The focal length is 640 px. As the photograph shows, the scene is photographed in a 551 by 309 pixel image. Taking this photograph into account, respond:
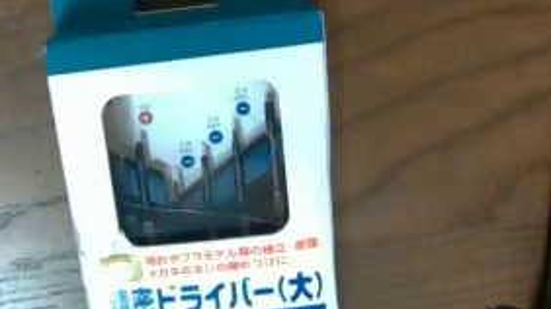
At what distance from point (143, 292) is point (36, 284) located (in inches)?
1.75

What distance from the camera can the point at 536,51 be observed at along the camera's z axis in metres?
0.21

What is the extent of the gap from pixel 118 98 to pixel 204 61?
0.03 meters

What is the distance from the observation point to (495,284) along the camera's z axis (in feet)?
0.75

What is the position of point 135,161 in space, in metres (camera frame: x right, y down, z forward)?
(-0.042, 0.002, 0.188)

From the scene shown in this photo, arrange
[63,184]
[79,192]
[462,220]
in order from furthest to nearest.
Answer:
[462,220]
[63,184]
[79,192]

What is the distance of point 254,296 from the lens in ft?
0.62

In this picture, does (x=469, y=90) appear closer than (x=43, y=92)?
No

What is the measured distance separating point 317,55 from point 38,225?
10.4cm

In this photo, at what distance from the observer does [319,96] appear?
17.7cm

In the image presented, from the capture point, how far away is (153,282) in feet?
0.61

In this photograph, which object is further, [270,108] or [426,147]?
[426,147]

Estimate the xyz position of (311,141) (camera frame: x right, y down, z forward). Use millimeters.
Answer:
(9, -4, 180)

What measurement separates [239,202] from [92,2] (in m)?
0.07

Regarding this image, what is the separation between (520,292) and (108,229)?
14.1 cm

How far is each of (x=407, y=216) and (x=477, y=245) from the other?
0.03m

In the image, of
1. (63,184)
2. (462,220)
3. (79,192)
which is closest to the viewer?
(79,192)

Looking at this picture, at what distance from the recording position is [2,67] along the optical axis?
0.18 m

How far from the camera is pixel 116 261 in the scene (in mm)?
182

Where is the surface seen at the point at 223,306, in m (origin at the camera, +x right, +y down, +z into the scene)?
(-0.016, 0.045, 0.190)

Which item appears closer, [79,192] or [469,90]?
[79,192]

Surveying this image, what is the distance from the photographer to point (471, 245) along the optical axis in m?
0.22

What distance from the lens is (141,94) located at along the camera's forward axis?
184mm
